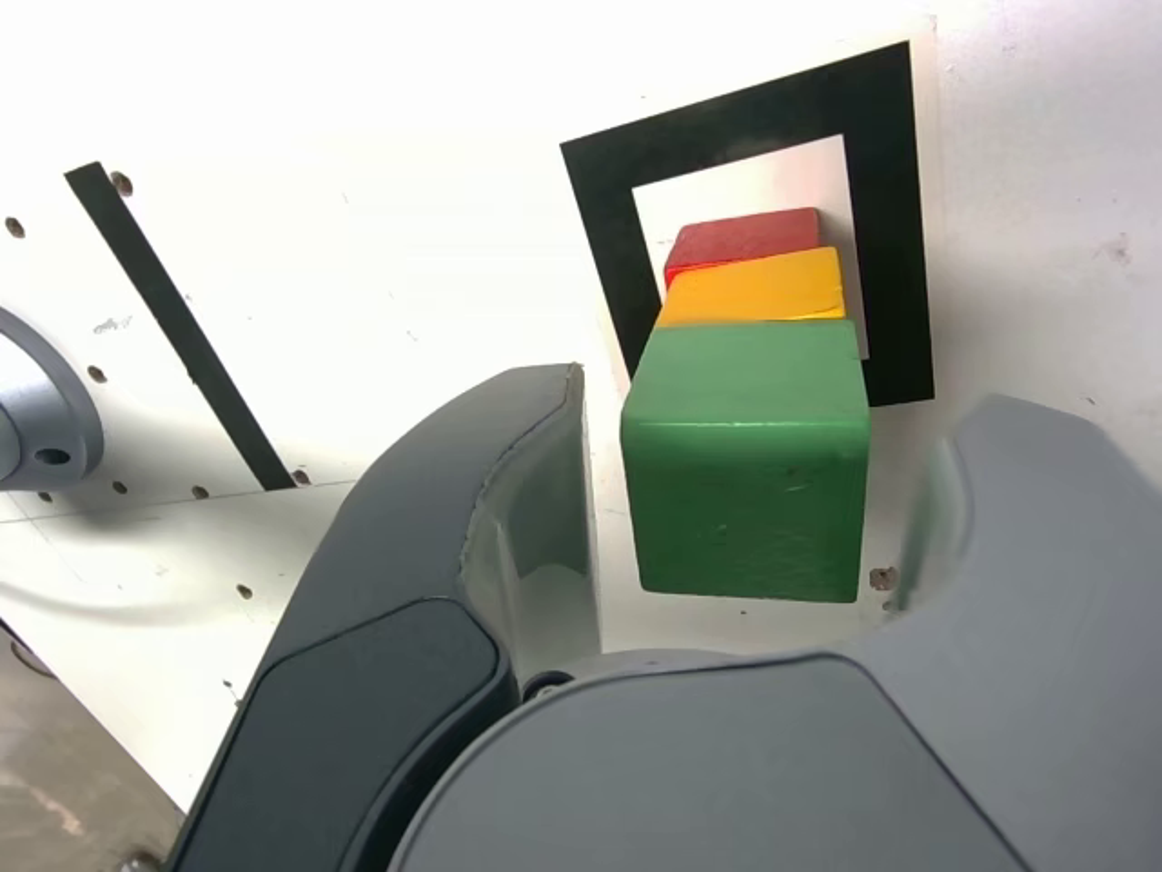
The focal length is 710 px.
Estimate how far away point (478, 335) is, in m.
0.258
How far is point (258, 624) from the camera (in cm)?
39.6
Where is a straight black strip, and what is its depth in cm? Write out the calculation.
Position in the image: (175, 309)
Opposite edges: (81, 168), (282, 488)
Size in pixels = √((282 - 81)² + (488 - 168)²) = 378 px
True size ≈ 14.9 cm
Distance = focal length × true size / size in pixels = 710 × 14.9 / 378 = 28.0 cm
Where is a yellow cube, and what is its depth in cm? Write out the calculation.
Position in the image: (754, 287)
Opposite edges: (669, 290), (841, 282)
Size in pixels = √((841 - 669)² + (290 - 282)²) = 172 px
True size ≈ 3.9 cm
Distance = focal length × true size / size in pixels = 710 × 3.9 / 172 = 16.1 cm
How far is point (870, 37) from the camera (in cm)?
18.1
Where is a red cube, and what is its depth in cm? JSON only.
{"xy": [747, 242], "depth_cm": 19.1}
